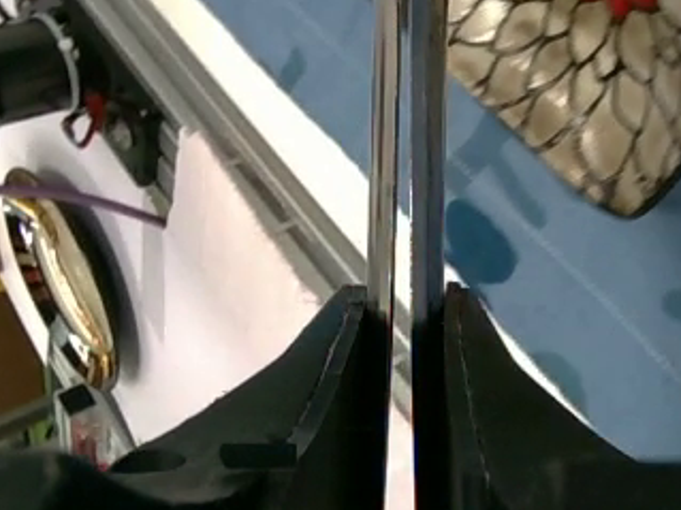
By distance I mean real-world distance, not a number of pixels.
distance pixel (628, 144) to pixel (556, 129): 2.4 centimeters
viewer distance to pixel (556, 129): 22.8 centimeters
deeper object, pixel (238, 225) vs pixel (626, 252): Pixel (238, 225)
